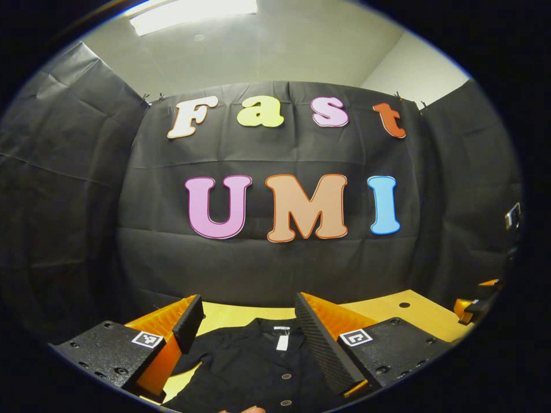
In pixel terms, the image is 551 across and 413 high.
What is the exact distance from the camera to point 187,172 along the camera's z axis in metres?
0.725

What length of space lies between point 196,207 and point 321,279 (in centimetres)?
60.6

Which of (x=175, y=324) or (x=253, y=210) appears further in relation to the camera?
(x=253, y=210)

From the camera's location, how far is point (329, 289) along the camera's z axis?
2.117 ft

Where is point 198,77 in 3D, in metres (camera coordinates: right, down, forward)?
(-0.827, -1.752, 1.475)

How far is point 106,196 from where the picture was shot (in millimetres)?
560

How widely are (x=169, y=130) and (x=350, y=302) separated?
4.262 feet

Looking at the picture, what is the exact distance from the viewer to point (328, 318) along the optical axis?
0.315 ft

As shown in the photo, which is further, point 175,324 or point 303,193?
point 303,193

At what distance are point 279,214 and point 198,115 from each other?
0.722 meters

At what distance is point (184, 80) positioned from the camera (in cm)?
147.0

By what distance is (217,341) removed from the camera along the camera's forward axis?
0.362 meters

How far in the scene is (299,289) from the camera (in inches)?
25.58

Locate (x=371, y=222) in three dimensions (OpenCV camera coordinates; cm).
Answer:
(38.3, 7.1, 64.9)

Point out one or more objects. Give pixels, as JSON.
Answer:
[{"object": "black button-front long-sleeved garment", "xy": [249, 373]}, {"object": "light wooden tabletop", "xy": [399, 312]}]

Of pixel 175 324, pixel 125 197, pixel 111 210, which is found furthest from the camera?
pixel 125 197

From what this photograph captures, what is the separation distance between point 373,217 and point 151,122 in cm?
128.1

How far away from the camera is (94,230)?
0.467m
